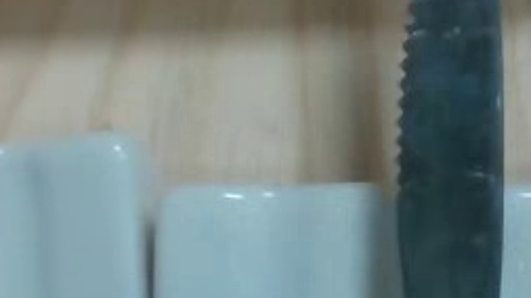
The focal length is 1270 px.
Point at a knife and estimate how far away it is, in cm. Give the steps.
Pixel: (450, 150)
Edge pixels: (399, 166), (500, 166)
Size in pixels = 500 - 399 = 101 px
Actual size: about 1.4 cm
Distance from the camera = focal length * actual size / size in pixels = 1270 * 1.4 / 101 = 17.6 cm
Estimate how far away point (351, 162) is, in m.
0.25
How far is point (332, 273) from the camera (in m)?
0.23
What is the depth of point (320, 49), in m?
0.26
